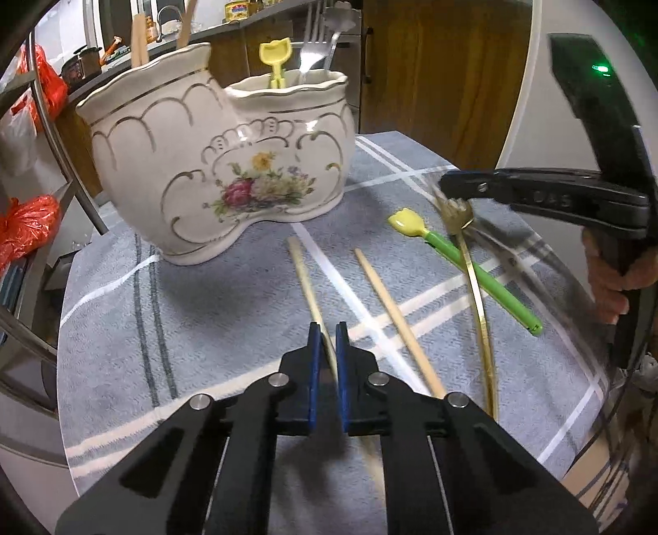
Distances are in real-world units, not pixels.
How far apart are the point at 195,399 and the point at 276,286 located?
0.302 feet

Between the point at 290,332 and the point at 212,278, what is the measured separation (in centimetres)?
6.6

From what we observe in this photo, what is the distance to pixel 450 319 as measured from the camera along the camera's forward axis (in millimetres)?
133

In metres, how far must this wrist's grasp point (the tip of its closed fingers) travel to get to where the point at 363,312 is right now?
0.025

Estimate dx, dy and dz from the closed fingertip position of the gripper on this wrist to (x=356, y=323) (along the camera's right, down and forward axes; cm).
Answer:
(1.7, -0.6, 0.4)

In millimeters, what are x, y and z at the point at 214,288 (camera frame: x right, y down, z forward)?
(-71, 12, 150)

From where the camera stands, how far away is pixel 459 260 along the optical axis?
0.510 ft

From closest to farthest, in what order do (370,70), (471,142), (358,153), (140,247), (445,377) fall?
(445,377), (140,247), (358,153), (471,142), (370,70)

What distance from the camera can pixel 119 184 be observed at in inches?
3.62

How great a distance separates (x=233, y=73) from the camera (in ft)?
3.489

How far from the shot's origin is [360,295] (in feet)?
0.478

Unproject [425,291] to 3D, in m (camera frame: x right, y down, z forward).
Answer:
(0.061, 0.013, 0.146)

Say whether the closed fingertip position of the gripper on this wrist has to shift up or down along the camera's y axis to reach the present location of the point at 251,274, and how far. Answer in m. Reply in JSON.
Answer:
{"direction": "up", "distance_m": 0.032}

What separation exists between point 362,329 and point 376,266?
0.044 meters

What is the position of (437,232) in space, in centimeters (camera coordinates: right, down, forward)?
(8.3, -2.8, 17.5)

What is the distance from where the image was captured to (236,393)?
0.112 metres

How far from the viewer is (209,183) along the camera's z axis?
119 millimetres

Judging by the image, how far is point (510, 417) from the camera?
94mm

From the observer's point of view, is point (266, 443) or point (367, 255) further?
point (367, 255)

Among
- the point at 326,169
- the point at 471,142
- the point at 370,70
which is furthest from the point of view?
the point at 370,70

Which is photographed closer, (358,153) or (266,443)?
(266,443)

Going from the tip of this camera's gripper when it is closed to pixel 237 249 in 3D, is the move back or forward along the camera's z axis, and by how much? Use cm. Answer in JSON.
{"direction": "forward", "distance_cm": 3.9}

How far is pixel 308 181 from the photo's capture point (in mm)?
148

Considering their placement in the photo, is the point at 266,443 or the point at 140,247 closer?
the point at 266,443

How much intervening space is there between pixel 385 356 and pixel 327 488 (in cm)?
7.4

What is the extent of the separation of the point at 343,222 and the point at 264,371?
115 millimetres

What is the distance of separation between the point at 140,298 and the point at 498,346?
0.237 m
